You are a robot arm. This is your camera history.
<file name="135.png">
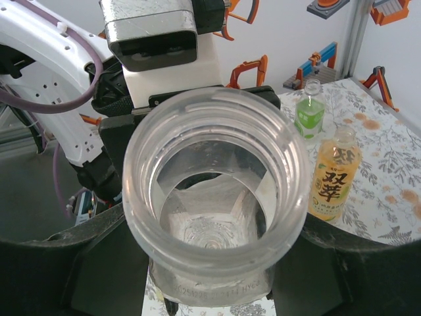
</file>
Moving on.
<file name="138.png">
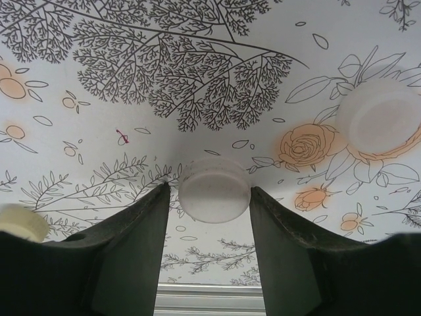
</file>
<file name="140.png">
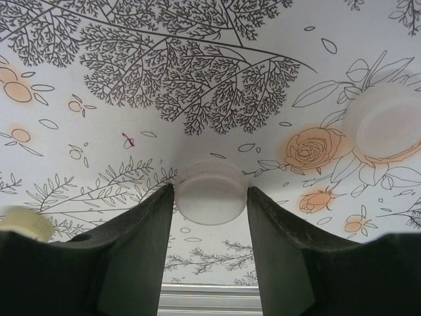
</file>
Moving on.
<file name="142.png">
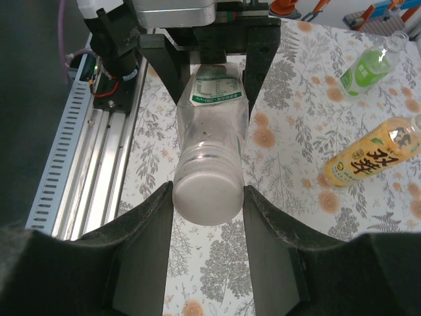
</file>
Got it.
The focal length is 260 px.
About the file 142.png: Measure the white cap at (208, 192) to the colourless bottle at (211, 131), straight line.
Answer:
1.8 inches.
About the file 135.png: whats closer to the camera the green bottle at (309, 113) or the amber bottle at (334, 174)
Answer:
The amber bottle.
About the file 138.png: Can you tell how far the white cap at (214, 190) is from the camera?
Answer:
5.3 inches.
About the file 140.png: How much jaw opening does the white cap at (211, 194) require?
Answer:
1.5 inches.
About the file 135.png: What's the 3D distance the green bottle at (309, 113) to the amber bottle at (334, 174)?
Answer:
9.0 inches.
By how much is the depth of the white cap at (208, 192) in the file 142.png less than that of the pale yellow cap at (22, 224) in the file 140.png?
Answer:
0.9 inches.
